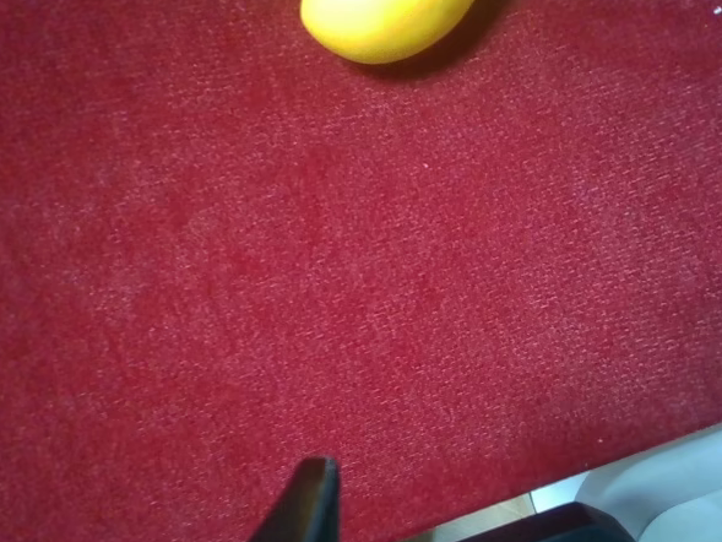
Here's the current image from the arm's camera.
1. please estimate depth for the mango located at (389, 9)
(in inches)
9.6 in
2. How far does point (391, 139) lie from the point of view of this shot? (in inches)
11.3 in
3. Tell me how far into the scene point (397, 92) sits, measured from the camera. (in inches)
11.3 in
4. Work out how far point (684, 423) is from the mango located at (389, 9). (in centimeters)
18.9 cm
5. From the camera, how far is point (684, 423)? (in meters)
0.286 m
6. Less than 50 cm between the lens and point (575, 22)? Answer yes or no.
Yes
